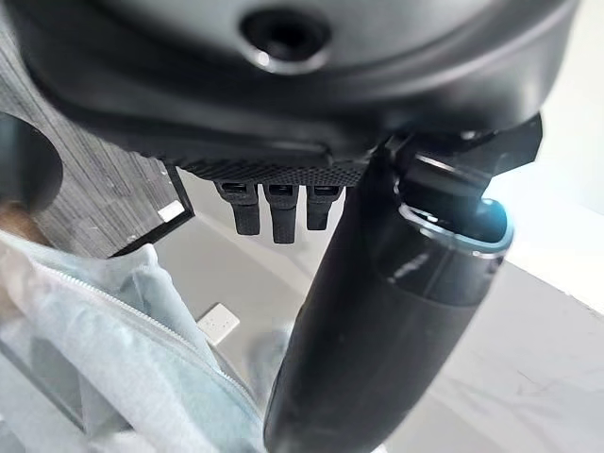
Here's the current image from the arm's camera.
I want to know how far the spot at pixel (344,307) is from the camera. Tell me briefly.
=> I'd estimate 7.8 centimeters.
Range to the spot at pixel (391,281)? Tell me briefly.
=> Estimated at 7.0 centimeters.
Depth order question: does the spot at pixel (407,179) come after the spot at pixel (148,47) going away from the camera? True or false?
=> true
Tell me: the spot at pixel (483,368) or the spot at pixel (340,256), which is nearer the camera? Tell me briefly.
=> The nearer one is the spot at pixel (340,256).
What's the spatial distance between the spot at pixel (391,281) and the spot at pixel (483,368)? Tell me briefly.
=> Approximately 60.5 centimeters.
